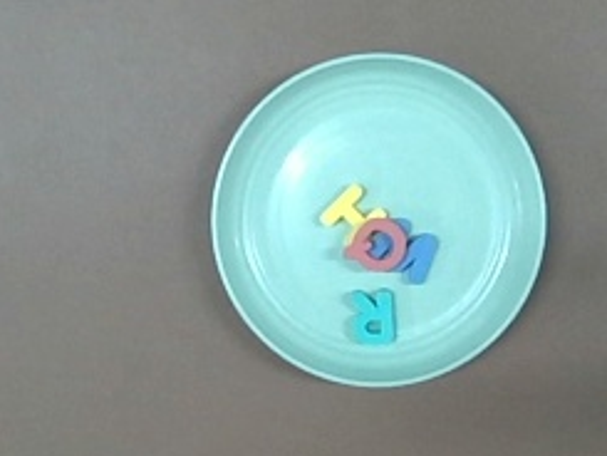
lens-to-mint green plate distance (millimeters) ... 586
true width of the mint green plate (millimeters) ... 198
